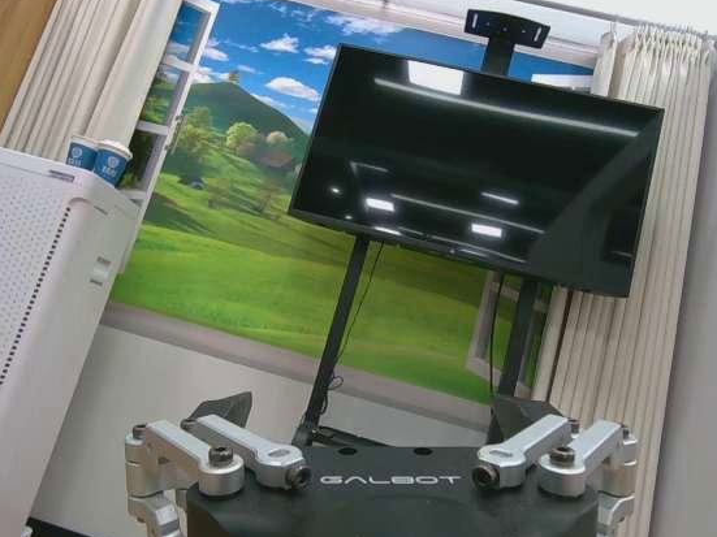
The estimated depth of the spot at (435,170) from the camera is 1.45 metres.
Given the spot at (618,354) and the spot at (263,50), the farther one from the lens is the spot at (263,50).
In this image, the depth of the spot at (659,22) is roughly 1.74 metres.
The distance from the camera to the spot at (497,27) comes out to 1.60 metres.
